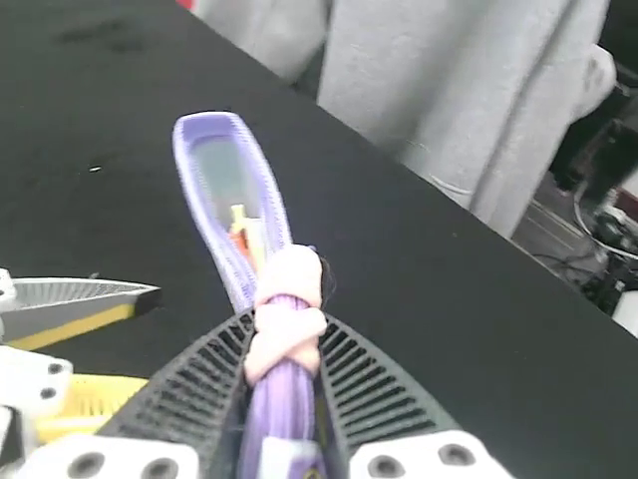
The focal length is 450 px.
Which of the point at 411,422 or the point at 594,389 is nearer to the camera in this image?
the point at 411,422

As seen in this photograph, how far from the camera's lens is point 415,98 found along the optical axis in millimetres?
644

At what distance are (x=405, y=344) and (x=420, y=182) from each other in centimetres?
19.6

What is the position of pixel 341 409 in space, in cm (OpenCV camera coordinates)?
(0.6, 3.5, 9.0)

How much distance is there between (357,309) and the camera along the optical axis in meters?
0.411

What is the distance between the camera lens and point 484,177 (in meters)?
0.642

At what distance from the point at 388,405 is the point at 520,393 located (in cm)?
36.4

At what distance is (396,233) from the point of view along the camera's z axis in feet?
1.532

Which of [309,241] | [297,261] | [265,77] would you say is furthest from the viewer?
[265,77]

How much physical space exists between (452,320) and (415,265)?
63mm

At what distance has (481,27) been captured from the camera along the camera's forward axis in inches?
21.55

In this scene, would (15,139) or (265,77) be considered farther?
(265,77)

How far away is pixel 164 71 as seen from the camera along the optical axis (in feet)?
1.761

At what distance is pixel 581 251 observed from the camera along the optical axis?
1.081 meters

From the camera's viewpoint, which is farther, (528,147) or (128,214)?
(528,147)

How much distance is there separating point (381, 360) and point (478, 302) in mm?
370

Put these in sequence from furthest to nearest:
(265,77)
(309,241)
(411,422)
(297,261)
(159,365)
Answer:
(265,77), (309,241), (159,365), (297,261), (411,422)

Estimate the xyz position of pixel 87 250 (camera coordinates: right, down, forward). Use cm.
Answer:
(-19.7, 1.4, 39.5)

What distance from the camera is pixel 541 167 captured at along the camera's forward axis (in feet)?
2.083

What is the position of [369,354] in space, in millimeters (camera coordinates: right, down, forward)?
(13, 27, 103)

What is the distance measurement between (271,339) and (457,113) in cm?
57.6

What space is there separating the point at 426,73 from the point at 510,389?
16.42 inches

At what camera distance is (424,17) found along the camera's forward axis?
0.571 meters
